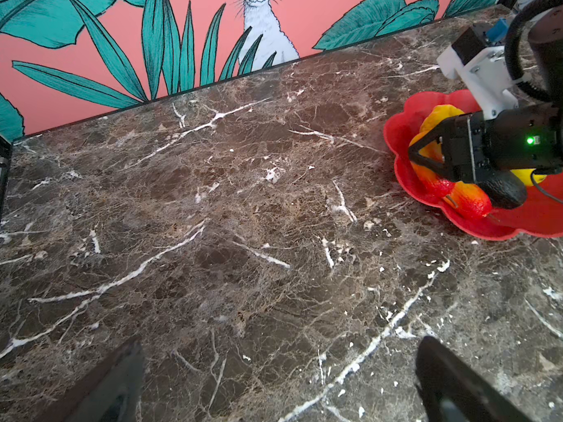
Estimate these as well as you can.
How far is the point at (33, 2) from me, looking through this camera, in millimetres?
378mm.
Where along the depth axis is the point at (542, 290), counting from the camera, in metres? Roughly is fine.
Looks like 0.34m.
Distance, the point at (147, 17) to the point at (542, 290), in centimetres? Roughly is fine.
Around 67cm.
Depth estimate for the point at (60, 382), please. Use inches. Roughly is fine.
About 12in.
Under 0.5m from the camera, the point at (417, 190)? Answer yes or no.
Yes.
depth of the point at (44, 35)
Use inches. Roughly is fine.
I'd estimate 16in.
